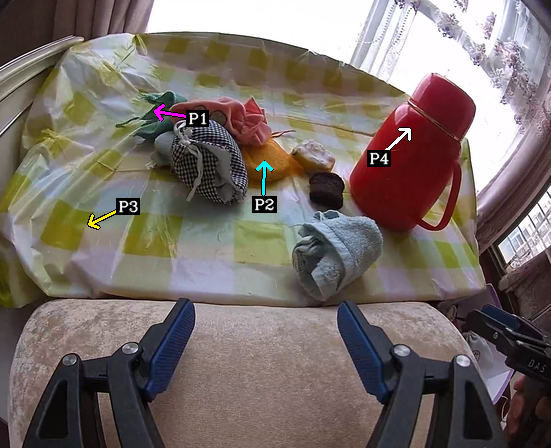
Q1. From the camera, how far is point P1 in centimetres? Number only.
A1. 33

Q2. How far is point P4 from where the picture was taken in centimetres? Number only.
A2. 24

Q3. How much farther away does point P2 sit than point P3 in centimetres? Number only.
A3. 12

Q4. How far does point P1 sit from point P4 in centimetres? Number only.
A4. 38

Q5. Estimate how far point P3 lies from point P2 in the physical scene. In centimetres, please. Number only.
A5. 24

